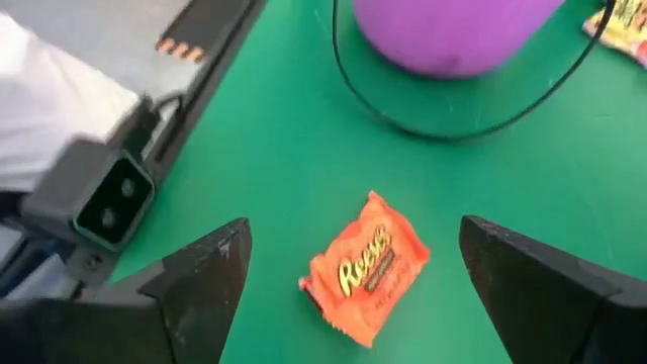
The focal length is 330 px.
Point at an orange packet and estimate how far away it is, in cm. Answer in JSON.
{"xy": [367, 268], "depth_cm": 17.9}
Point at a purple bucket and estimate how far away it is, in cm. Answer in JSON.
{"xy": [448, 38], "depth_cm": 22.1}
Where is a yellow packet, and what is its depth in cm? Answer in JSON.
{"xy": [623, 36], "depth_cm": 31.6}
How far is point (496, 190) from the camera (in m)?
0.235
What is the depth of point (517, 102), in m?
0.276
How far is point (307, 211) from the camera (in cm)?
21.4
